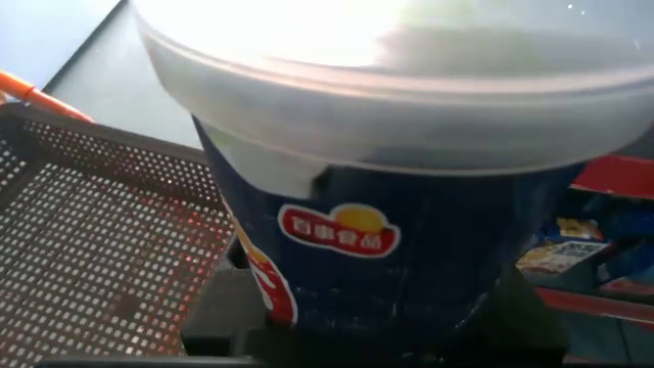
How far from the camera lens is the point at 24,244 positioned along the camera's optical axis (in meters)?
0.38

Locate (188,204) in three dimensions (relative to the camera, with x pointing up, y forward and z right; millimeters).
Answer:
(-21, 420, -174)

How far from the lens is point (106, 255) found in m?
0.38

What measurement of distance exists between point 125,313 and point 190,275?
0.246 feet

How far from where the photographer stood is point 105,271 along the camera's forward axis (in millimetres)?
377

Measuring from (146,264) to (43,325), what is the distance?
4.37 inches

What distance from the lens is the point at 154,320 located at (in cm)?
35.7

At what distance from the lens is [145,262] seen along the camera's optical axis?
384 millimetres

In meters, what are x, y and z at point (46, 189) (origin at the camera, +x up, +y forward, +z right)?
(-0.001, 0.413, -0.350)

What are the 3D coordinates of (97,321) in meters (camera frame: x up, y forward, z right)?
(-0.141, 0.351, -0.243)

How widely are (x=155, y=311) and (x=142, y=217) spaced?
0.379 feet

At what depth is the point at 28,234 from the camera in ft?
1.27

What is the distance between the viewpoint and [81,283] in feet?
1.20

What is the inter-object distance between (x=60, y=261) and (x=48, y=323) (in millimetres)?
67

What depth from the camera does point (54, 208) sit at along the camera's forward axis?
40.2 cm

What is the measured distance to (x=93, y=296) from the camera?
36.2cm
